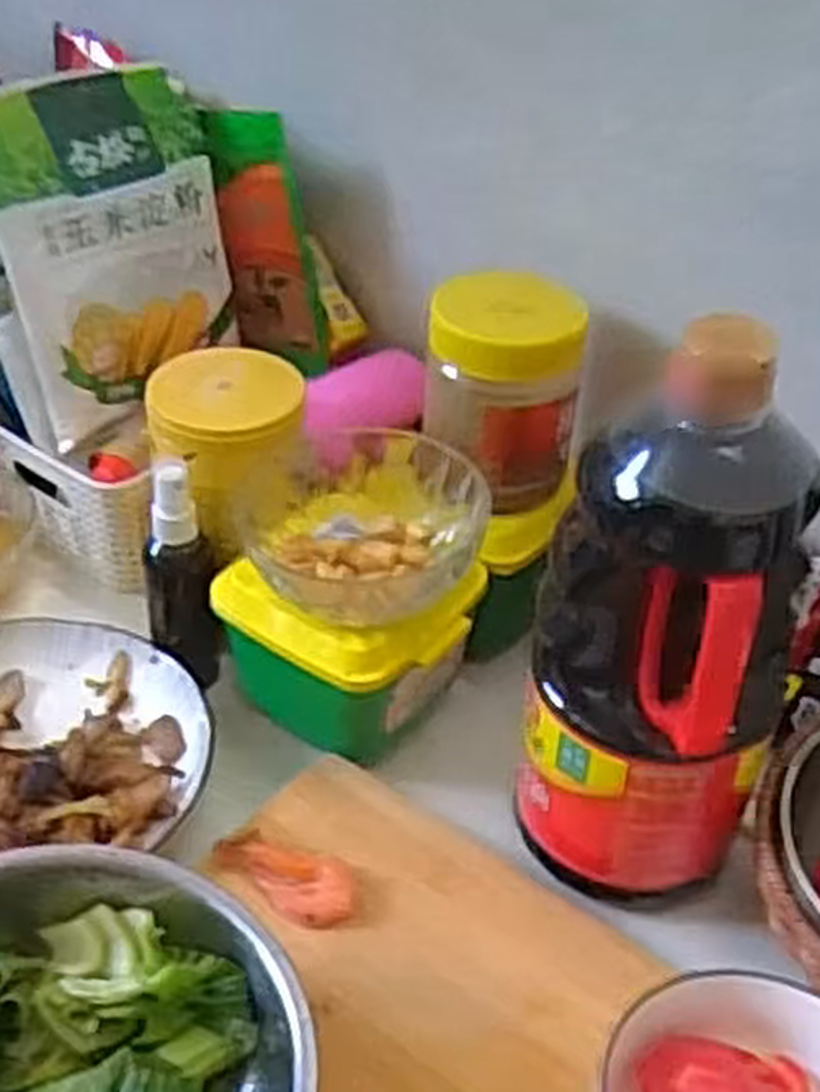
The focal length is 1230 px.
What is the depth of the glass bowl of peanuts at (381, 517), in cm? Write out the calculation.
Opposite edges: (242, 528), (486, 528)
Real size ≈ 12.4 cm
Size in pixels = 486 - 242 = 244 px
Distance = focal length * real size / size in pixels = 1230 * 12.4 / 244 = 62.5 cm
